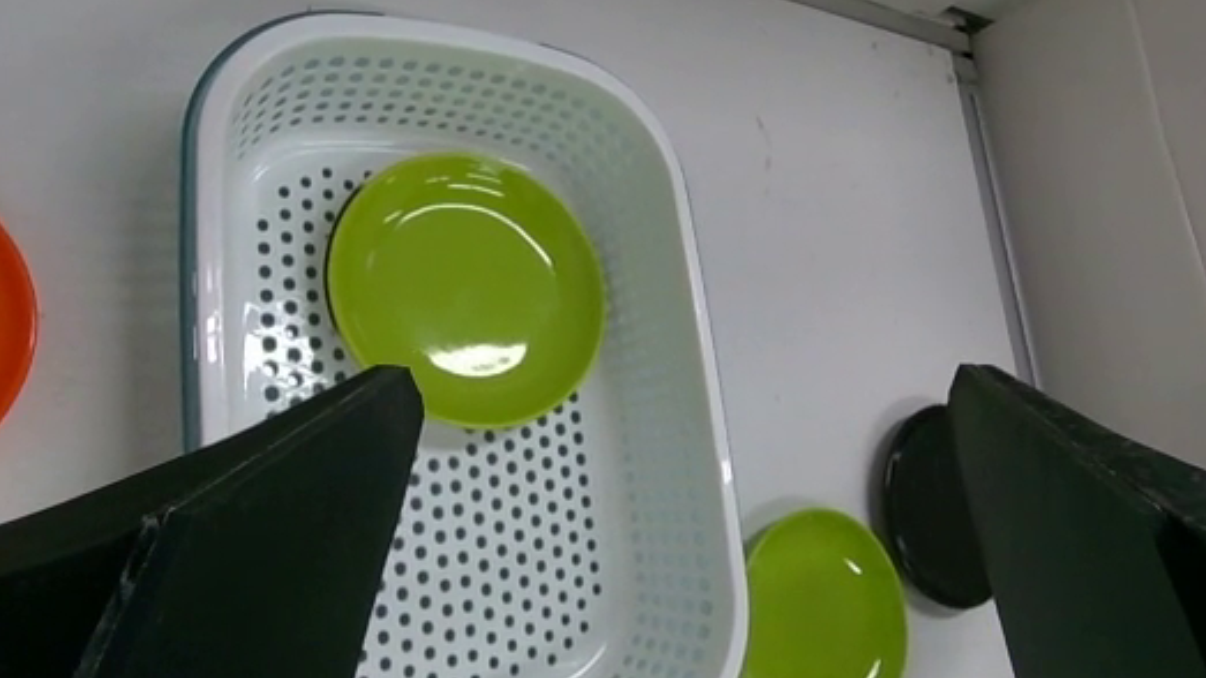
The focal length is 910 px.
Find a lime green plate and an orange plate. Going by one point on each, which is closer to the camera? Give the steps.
Lime green plate: pixel (462, 270), depth: about 47.7 cm
Orange plate: pixel (5, 317), depth: about 36.5 cm
Depths: 36.5 < 47.7
Closer: orange plate
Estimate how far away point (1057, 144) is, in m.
0.85
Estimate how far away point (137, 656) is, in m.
0.08
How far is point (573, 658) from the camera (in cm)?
47.3
